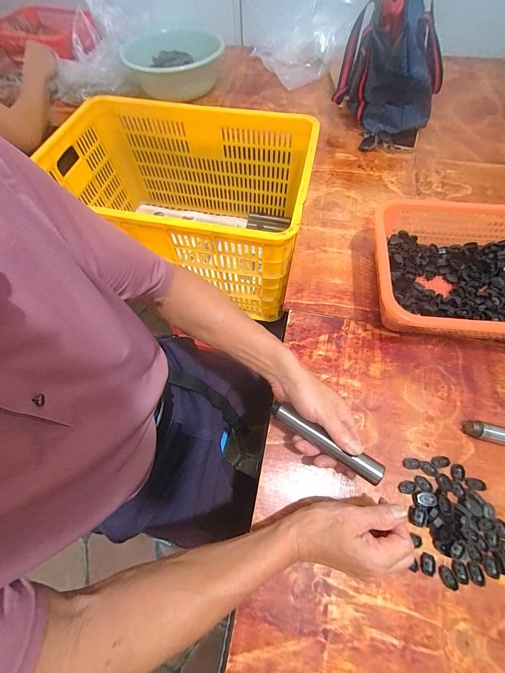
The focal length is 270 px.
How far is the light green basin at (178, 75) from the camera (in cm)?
82.1
